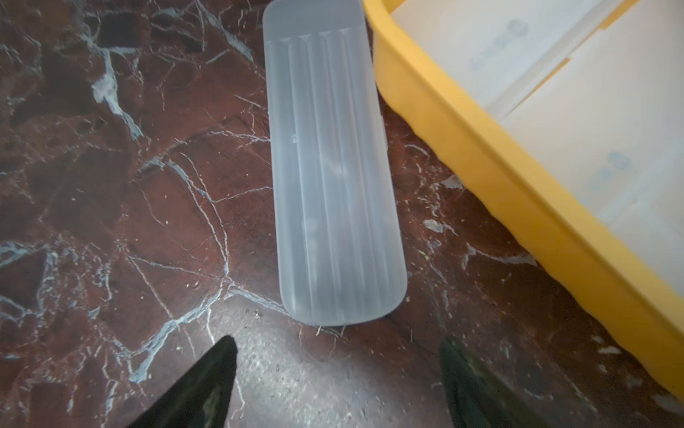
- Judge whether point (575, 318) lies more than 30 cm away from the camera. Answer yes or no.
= no
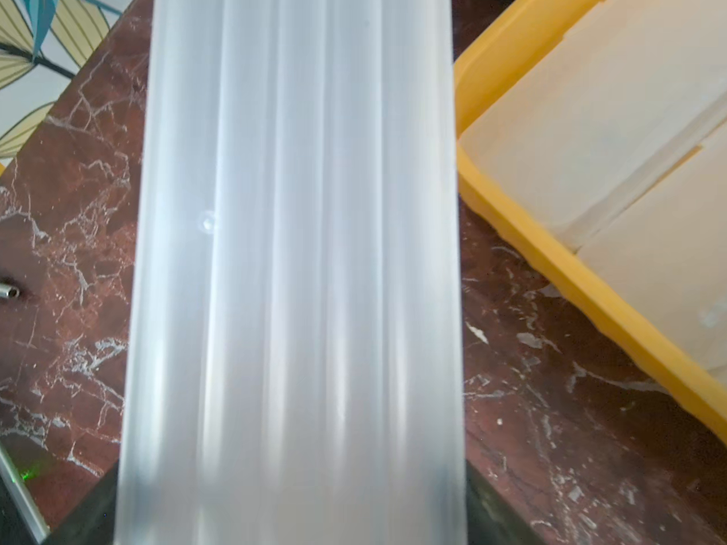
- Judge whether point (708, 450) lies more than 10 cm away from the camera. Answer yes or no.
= yes
